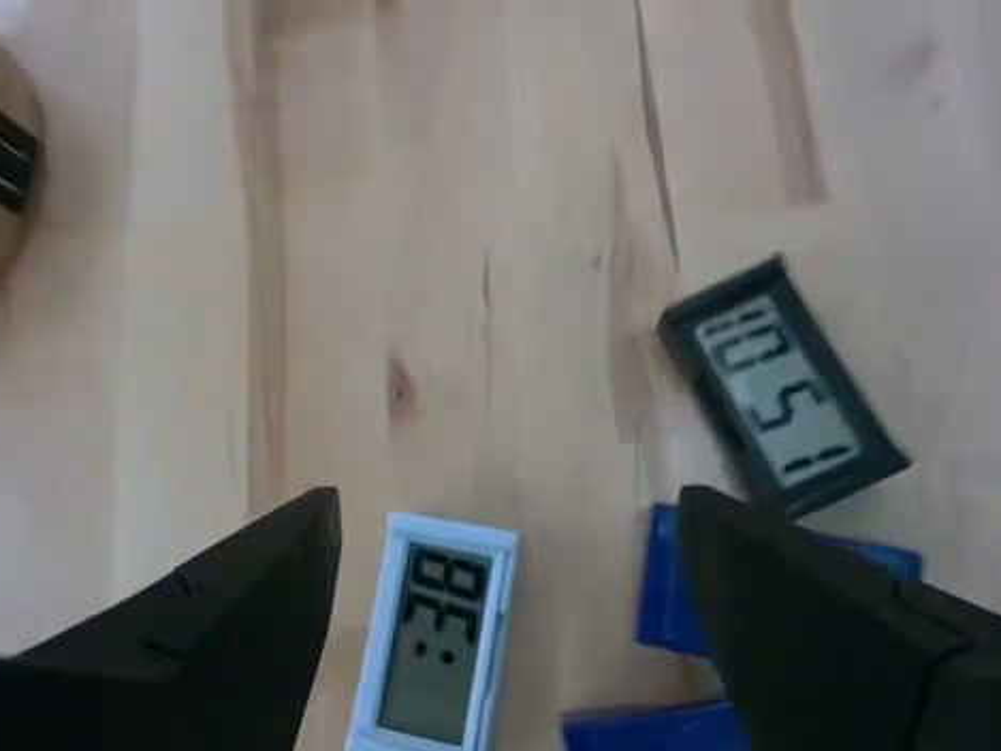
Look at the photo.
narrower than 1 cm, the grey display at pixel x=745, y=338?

No.

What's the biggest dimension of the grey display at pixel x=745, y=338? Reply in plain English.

close to 4.5 cm

